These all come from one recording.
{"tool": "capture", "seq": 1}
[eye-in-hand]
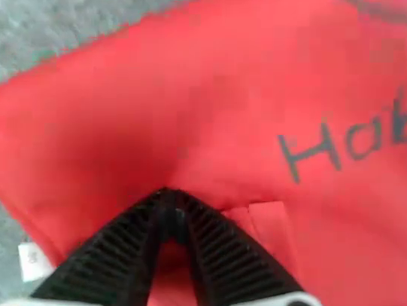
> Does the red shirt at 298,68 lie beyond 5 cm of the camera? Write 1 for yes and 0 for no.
1
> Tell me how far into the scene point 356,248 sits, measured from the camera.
15.2 cm
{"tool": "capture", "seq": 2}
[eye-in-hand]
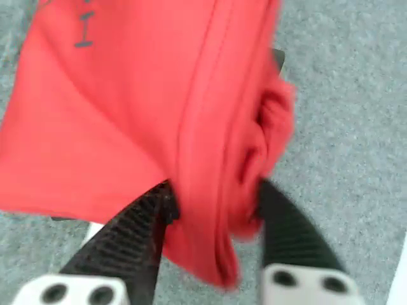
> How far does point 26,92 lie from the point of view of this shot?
15.8 cm
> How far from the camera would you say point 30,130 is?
15.7 cm
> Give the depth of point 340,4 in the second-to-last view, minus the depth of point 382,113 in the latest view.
-22.3 cm
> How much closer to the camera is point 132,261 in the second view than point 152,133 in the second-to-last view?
4.2 cm
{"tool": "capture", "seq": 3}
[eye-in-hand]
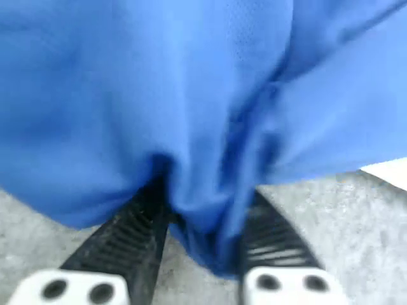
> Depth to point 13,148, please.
10.8 cm
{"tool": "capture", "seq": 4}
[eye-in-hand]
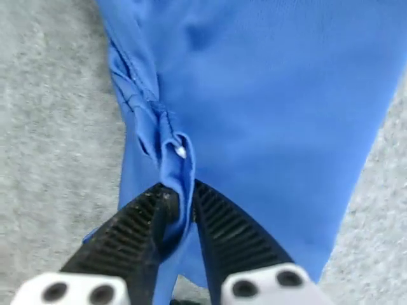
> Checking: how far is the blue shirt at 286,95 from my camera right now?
14.8 cm
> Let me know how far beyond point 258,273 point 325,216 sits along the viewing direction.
10.0 cm
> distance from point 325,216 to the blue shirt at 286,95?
8.2 cm
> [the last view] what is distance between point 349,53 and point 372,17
1.8 cm
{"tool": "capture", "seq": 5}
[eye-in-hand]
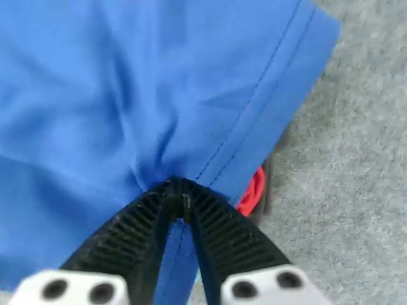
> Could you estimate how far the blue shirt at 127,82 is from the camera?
14.1 cm
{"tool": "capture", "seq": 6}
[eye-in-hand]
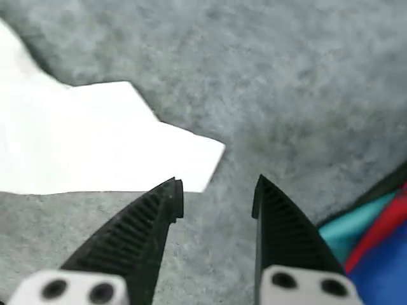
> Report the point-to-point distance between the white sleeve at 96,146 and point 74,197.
4.5 cm
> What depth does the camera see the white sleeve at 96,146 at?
15.8 cm
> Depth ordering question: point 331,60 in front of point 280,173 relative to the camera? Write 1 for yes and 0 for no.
1
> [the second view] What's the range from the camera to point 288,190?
29.7 cm
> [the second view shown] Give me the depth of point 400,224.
36.3 cm
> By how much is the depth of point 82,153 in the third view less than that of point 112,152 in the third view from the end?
6.1 cm
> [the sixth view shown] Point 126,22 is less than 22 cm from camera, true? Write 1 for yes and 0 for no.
1
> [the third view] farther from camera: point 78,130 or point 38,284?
point 78,130
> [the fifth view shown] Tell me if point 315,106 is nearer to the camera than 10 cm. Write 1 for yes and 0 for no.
0
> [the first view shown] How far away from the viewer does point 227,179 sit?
13.4 cm
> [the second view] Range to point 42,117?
15.6 cm
